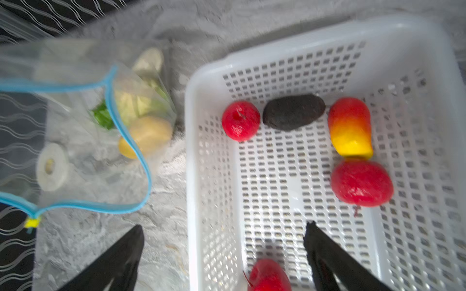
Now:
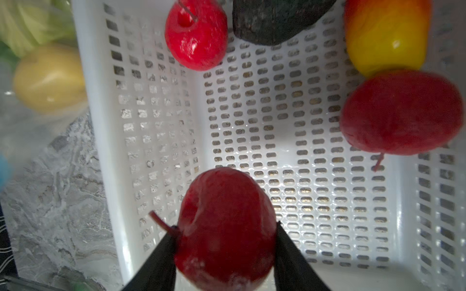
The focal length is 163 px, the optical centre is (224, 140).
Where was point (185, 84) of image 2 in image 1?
[227, 147]
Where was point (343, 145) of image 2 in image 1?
[334, 197]
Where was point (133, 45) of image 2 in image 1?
[207, 128]
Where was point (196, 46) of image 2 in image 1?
[242, 130]
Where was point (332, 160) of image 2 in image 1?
[327, 207]
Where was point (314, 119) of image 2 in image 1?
[314, 178]
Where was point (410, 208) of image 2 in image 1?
[381, 245]
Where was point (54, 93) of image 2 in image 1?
[142, 147]
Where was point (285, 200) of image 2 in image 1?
[296, 236]
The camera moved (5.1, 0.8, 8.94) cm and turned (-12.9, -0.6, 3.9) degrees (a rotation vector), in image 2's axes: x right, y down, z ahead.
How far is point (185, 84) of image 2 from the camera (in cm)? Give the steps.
Same point in image 1: (227, 147)
Lens distortion: small
Corrected for the turn = (227, 147) rotated by (12.9, 0.6, -3.9) degrees = (228, 110)
Shift in x = 228 - 185 = 43 px
Pixels from centre = 228 - 224 = 4 px
Depth = (focal length · move right - pixels from centre · move ahead) / shift = (163 · 5.1 - 4 · 8.94) / 43 = (831.3 - 35.76) / 43 = 795.54 / 43 = 18.5 cm
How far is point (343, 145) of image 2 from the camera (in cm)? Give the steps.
Same point in image 1: (334, 197)
Lens distortion: small
Corrected for the turn = (334, 197) rotated by (12.9, 0.6, -3.9) degrees = (334, 151)
Shift in x = 334 - 343 = -9 px, too small to triangulate
Depth by eye ≈ 15.9 cm
